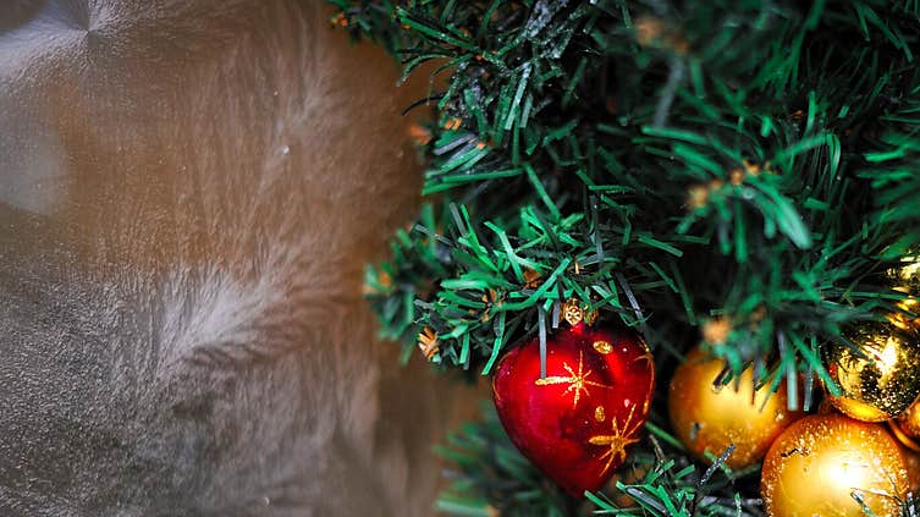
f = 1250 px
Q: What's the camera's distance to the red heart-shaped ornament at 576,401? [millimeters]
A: 454 mm
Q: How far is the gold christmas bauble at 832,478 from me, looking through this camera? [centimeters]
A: 45.0 cm
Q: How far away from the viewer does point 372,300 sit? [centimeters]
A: 53.0 cm
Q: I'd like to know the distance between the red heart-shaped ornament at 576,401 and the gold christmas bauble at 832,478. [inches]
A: 3.8 in
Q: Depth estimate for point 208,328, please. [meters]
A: 0.492 m
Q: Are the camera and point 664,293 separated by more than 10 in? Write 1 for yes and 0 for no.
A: 1
